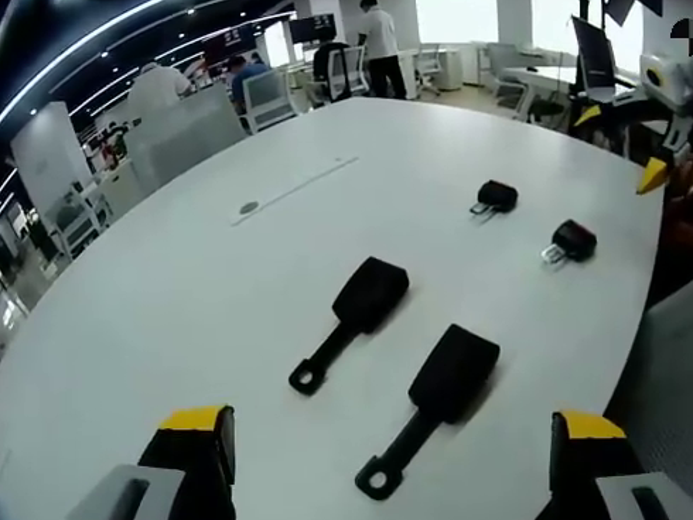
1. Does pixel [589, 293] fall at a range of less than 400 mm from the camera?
Yes.
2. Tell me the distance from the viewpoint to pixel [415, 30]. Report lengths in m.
About 3.582 m.
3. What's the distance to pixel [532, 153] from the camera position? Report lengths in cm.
About 48.4 cm.
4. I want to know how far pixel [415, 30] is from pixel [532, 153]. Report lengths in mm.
About 4632 mm.
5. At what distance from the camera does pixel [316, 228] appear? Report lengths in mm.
About 425 mm.
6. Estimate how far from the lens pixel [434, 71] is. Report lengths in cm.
About 364.9 cm.
